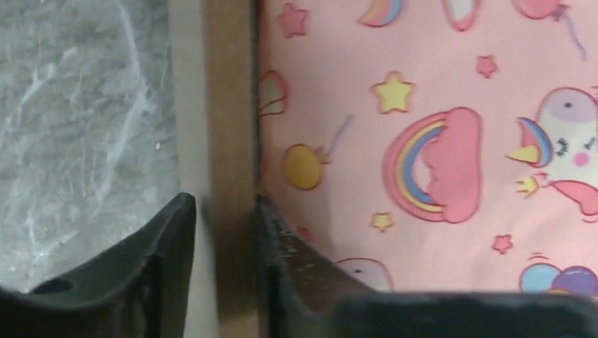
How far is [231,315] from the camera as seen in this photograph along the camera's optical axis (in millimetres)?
146

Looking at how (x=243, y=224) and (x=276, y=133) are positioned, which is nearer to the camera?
(x=243, y=224)

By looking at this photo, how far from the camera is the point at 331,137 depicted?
188 mm

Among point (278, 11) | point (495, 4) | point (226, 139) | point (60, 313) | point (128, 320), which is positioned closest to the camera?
point (60, 313)

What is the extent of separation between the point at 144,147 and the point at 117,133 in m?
0.018

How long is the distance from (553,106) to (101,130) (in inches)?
9.02

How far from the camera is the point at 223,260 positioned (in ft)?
0.469

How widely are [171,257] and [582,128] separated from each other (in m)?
0.206

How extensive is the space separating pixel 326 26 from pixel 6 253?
221mm

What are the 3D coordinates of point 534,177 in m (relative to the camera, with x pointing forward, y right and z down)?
(0.226, 0.109, 0.004)

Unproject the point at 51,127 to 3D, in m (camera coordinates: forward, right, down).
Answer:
(0.236, -0.137, -0.023)

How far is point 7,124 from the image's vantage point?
22.7 centimetres

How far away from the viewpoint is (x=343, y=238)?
0.188 m

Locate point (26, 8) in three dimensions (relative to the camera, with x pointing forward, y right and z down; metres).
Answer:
(0.214, -0.140, -0.082)

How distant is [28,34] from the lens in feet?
0.715

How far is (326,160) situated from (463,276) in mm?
89

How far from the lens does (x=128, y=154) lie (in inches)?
10.05

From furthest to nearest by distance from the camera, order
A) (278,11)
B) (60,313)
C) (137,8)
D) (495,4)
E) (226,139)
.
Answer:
1. (137,8)
2. (495,4)
3. (278,11)
4. (226,139)
5. (60,313)

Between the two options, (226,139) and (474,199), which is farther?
(474,199)

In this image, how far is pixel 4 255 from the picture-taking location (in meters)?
0.248

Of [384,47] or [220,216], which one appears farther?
[384,47]

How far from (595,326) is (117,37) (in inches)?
9.66

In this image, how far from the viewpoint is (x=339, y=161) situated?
188 mm
